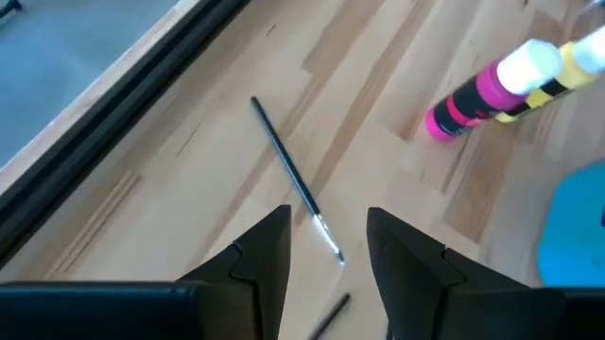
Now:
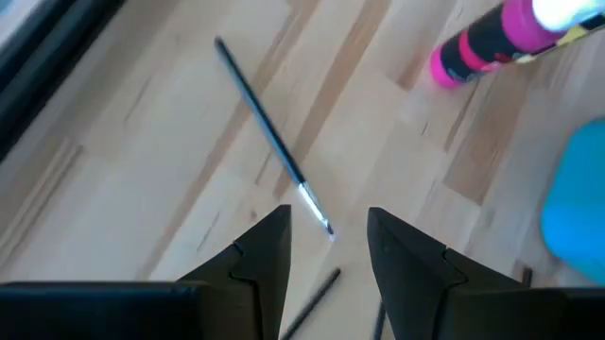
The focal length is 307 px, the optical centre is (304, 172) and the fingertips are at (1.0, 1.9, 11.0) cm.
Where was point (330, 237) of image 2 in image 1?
[341, 263]
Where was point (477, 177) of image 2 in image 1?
[473, 218]
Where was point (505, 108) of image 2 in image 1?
[494, 158]
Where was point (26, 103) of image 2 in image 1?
[107, 141]
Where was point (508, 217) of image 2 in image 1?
[505, 256]
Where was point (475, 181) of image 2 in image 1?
[471, 222]
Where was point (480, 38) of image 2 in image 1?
[462, 99]
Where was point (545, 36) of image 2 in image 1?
[512, 98]
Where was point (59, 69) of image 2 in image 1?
[133, 117]
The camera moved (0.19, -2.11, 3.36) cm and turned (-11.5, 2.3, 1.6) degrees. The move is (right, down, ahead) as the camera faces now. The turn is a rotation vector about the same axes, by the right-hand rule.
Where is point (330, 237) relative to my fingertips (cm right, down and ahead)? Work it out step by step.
Same point in image 1: (341, 263)
Lens distortion: small
Without the rotation = (341, 263) rotated by (11.5, -2.3, -1.6) degrees = (329, 198)
Shift in y = 198 - 237 = -39 px
Pixels from centre = 198 - 172 = 26 px
Depth = (focal length · move down - pixels from centre · move ahead) / shift = (307 · (-2.11) - 26 · 3.36) / (-39) = (-647.77 - 87.36) / (-39) = -735.13 / (-39) = 18.8 cm
Right of the camera = (x - centre x) · depth / focal length = (330 - 304) · 18.8 / 307 = 1.6 cm
Down from the camera = (y - centre y) · depth / focal length = (237 - 172) · 18.8 / 307 = 4.0 cm
Offset = (right, down, depth) - fingertips = (1.6, 4.0, 18.8) - (1.0, 1.9, 11.0) = (0.6, 2.1, 7.8) cm
If I closed now, would that point be between the fingertips? no
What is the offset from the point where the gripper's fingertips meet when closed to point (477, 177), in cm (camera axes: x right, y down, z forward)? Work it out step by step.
Same point in image 1: (473, 218)
Lens distortion: small
Without the rotation = (473, 218) rotated by (11.5, -2.3, -1.6) degrees = (456, 151)
Shift in y = 151 - 177 = -26 px
Pixels from centre = 151 - 172 = -21 px
Depth = (focal length · move down - pixels from centre · move ahead) / shift = (307 · (-2.11) - (-21) · 3.36) / (-26) = (-647.77 - (-70.56)) / (-26) = -577.21 / (-26) = 22.2 cm
Right of the camera ≈ 12.7 cm
Down from the camera ≈ 0.3 cm
Offset = (right, down, depth) - fingertips = (12.7, 0.3, 22.2) - (1.0, 1.9, 11.0) = (11.7, -1.6, 11.2) cm
If I closed now, would that point be between the fingertips? no
